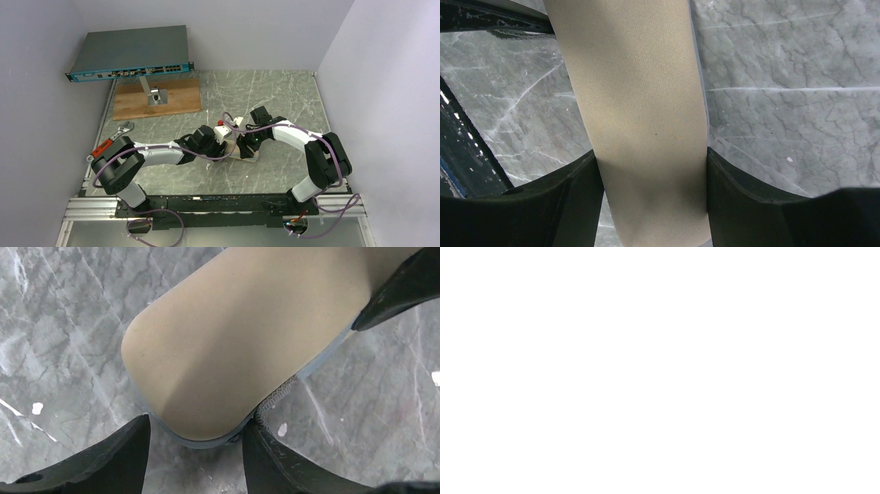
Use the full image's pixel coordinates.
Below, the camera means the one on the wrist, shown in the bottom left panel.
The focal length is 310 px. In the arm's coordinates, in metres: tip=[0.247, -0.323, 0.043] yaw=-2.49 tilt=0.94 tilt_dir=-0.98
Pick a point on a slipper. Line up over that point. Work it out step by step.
Slipper: pixel (248, 336)
Spot straight below the gripper: (195, 422)
Gap right in the picture ≈ 0.019 m
Gap up in the picture ≈ 0.037 m
Picture right, in the arm's axes = (cos(yaw), sin(yaw)) = (cos(-2.49), sin(-2.49)) = (-0.795, -0.606)
Picture up, in the arm's axes = (-sin(yaw), cos(yaw)) = (0.606, -0.795)
Move = gap right × picture right + gap up × picture up = 0.019 × (-0.795, -0.606) + 0.037 × (0.606, -0.795) = (0.007, -0.041) m
Goal = tip + move = (0.247, -0.323) + (0.007, -0.041) = (0.254, -0.364) m
Distance to move = √(0.007² + (-0.041)²) = 0.042 m
Already lined up (within 0.02 m)? 0.042 ≥ 0.02, so no
